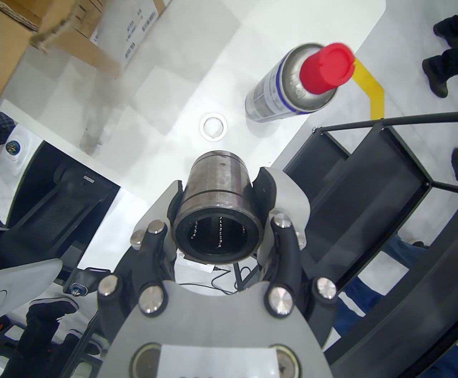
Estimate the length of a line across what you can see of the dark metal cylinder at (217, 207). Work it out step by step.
Physical size: about 4.7 cm
Edge pixels: (182, 196), (261, 222)
Size in pixels = sqrt((261 - 182)^2 + (222 - 196)^2) = 83 px
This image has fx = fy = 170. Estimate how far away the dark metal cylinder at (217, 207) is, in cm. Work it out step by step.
Distance = focal length * physical size / size in pixels = 170 * 4.7 / 83 = 9.6 cm
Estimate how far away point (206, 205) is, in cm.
8.8
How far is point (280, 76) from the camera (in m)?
0.15
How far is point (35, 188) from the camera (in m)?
0.60
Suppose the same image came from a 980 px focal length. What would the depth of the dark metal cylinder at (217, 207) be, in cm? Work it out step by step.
Distance = focal length * physical size / size in pixels = 980 * 4.7 / 83 = 55.5 cm
